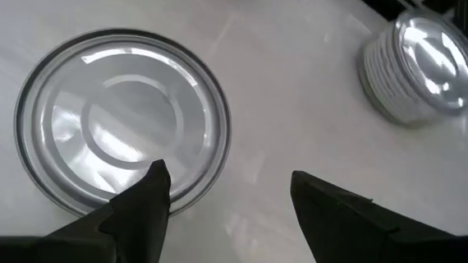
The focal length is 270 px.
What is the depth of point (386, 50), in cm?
19.2
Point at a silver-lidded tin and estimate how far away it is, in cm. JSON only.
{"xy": [412, 58], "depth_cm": 18.9}
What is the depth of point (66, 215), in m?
0.113
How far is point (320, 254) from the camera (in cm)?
8.5
